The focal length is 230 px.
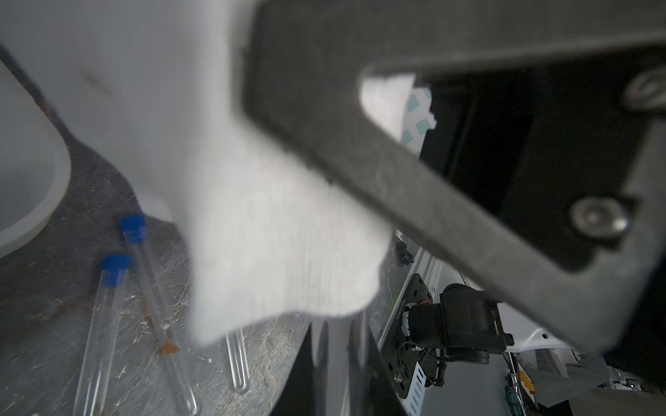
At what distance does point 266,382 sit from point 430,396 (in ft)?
1.027

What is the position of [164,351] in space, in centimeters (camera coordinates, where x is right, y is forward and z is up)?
(-13.7, 18.6, -11.2)

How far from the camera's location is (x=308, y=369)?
0.068 m

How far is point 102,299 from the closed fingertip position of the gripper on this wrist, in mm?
190

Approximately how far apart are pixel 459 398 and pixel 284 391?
560mm

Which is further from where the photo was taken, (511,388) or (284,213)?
(511,388)

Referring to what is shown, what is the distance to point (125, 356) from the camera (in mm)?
171

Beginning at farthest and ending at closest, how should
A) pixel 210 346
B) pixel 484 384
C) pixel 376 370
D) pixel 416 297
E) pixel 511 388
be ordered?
pixel 511 388, pixel 484 384, pixel 416 297, pixel 210 346, pixel 376 370

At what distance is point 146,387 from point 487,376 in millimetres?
695

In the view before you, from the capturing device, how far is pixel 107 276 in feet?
0.579

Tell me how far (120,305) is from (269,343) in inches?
5.22

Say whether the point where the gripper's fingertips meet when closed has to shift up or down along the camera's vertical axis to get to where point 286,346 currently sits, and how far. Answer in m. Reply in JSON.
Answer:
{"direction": "down", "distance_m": 0.097}

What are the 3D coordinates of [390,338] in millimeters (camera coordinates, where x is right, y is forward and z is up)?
(86, 365, -201)

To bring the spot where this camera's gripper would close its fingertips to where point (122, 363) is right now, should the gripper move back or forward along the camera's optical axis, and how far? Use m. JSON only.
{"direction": "forward", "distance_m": 0.074}

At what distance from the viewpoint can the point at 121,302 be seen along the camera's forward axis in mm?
178

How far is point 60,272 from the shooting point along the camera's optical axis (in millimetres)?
163

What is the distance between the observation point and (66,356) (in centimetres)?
15.3

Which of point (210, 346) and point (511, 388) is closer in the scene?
point (210, 346)

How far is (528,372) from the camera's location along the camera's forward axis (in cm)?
71.0

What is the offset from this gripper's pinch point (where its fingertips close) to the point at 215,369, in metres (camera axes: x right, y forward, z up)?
(-0.107, 0.109, -0.088)

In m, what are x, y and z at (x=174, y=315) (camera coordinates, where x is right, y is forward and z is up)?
(-0.137, 0.197, -0.091)

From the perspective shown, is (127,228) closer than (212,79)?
No

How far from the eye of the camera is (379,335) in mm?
361

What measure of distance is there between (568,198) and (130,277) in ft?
0.851

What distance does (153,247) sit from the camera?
0.663 ft

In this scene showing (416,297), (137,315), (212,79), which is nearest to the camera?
(212,79)

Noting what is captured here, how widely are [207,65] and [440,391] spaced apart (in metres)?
0.550
